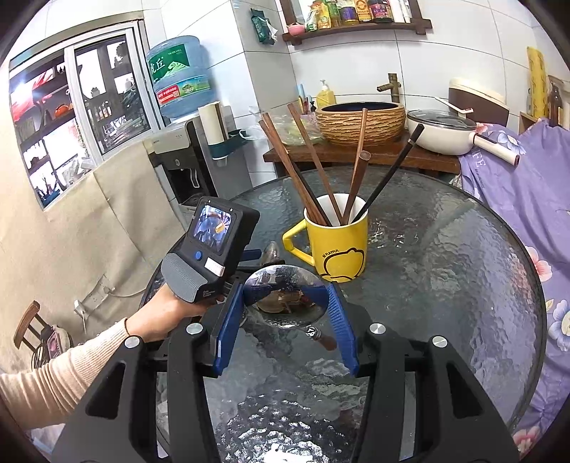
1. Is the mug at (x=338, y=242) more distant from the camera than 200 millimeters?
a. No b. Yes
b
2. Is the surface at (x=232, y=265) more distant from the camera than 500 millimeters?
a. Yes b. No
b
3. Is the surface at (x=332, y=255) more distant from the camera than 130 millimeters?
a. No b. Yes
b
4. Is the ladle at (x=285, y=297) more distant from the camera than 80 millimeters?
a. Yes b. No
a
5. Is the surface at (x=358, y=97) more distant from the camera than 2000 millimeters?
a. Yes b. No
b
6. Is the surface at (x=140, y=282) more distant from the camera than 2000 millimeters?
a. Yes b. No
b
